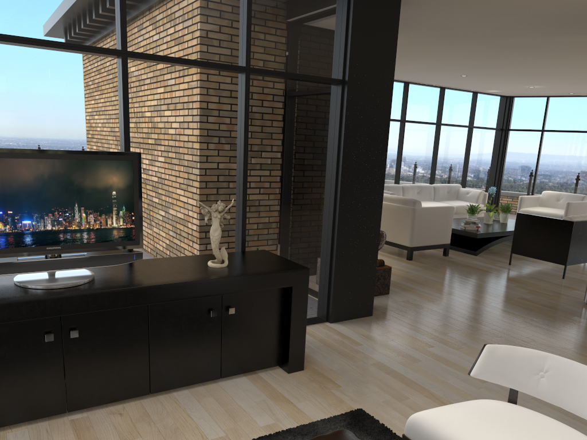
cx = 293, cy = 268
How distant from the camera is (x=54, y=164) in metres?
2.68

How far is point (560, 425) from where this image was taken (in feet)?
7.09

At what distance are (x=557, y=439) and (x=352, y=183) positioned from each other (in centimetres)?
270

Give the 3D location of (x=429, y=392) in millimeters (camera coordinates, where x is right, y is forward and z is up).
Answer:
(893, 3320, -812)

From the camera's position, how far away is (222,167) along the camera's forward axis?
371 cm

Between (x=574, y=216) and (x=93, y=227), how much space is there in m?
5.98

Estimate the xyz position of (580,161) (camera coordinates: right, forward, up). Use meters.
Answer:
(5.98, 10.55, 2.22)

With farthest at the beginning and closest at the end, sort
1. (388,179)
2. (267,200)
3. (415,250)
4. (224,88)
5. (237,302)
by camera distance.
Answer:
(388,179), (415,250), (267,200), (224,88), (237,302)

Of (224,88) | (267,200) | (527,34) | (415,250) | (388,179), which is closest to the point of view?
(224,88)

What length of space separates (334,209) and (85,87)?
6.88ft

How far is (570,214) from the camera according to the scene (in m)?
9.03

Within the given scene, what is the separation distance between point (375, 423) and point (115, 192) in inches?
78.0

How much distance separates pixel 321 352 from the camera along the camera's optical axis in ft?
12.7

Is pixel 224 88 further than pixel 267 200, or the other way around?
pixel 267 200

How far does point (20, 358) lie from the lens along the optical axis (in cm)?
261

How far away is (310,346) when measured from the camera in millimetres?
3971

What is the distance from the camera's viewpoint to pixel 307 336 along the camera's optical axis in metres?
4.16

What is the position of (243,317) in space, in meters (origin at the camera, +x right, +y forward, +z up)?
(-0.32, 3.28, -0.32)

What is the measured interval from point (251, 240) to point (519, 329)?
2563 millimetres

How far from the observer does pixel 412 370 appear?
362cm

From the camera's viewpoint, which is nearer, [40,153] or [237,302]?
[40,153]

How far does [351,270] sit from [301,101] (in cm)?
149

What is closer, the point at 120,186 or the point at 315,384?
the point at 120,186
